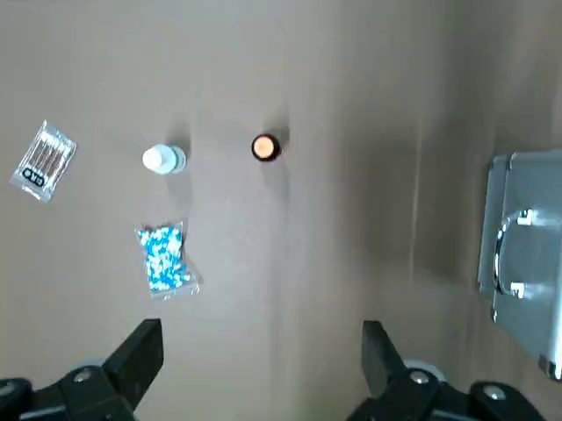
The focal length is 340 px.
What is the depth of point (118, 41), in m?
0.58
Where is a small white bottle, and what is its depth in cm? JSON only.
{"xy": [164, 160], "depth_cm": 52.7}
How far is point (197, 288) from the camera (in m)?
0.64
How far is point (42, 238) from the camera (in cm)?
63.5
